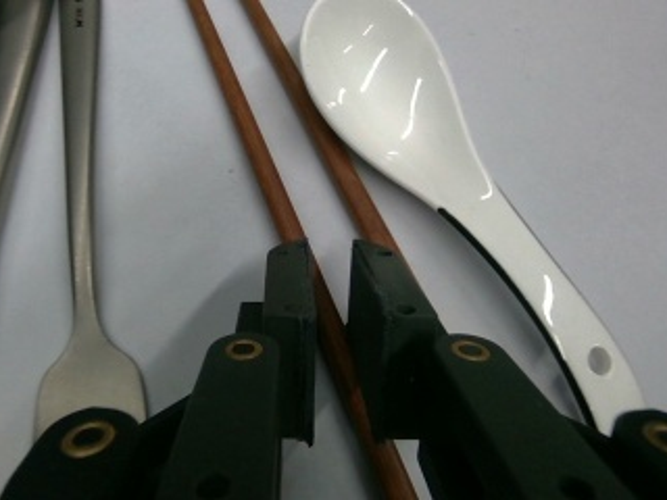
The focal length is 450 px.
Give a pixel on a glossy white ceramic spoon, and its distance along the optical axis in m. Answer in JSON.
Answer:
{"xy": [411, 115], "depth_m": 0.130}

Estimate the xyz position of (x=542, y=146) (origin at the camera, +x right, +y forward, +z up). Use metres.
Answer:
(0.065, 0.148, 0.032)

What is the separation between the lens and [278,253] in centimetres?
9.2

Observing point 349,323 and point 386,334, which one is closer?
point 386,334

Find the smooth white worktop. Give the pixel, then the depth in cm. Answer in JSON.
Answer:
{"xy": [640, 134], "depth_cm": 15.6}

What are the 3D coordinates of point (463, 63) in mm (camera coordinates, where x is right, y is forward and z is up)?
(43, 156, 62)

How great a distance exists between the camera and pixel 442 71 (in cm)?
13.4

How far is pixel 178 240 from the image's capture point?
115mm

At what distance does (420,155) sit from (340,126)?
0.02m

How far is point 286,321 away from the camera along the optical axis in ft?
0.24

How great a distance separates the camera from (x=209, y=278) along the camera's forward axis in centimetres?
11.3

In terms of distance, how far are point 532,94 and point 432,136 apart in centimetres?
4.9

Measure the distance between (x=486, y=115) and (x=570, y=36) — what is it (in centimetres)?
5.3

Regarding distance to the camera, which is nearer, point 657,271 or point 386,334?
point 386,334

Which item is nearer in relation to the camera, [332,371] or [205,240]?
[332,371]

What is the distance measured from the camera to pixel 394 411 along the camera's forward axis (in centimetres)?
7.7

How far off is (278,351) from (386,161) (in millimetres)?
72

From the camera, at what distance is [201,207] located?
120 millimetres

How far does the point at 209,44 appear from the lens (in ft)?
0.45
